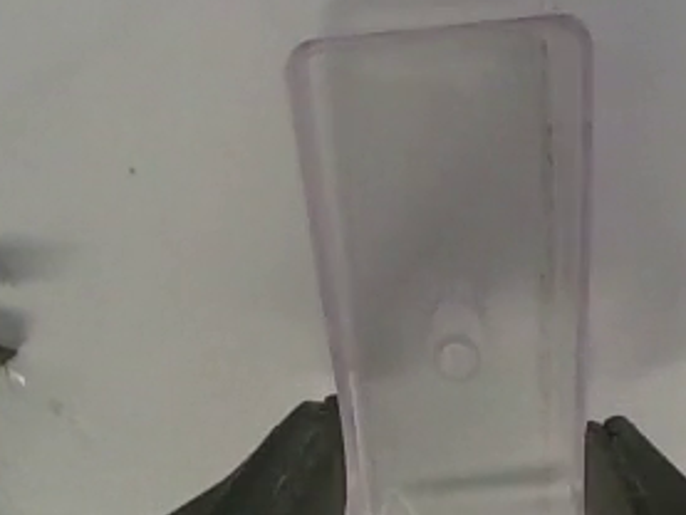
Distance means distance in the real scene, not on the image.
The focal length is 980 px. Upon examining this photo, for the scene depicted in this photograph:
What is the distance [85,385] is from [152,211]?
0.031 metres

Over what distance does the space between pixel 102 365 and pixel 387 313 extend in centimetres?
4.6

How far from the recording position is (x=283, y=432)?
0.131 metres

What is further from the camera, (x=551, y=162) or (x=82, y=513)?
(x=82, y=513)

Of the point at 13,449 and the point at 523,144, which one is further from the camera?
the point at 13,449

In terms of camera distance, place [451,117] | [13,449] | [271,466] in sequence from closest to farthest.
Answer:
1. [271,466]
2. [451,117]
3. [13,449]

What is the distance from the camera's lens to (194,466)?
16.4 cm

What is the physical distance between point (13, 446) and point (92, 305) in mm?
29

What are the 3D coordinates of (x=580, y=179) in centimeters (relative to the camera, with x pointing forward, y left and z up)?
(14.3, -3.6, 1.2)

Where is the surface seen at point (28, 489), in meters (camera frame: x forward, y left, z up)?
(0.167, 0.051, -0.038)

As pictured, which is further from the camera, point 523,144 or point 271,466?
point 523,144

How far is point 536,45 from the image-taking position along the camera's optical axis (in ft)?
0.456

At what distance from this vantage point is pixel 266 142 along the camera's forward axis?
0.486 feet

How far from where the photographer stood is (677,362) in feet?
0.491

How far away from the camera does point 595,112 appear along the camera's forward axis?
141 mm

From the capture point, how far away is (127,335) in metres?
0.158

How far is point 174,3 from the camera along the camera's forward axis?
0.474 feet

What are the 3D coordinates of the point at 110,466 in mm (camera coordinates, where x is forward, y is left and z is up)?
(165, 38, -35)

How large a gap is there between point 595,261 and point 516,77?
31 millimetres

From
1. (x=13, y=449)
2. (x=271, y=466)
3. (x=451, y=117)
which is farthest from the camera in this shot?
(x=13, y=449)

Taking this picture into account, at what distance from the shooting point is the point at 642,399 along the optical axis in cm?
15.2
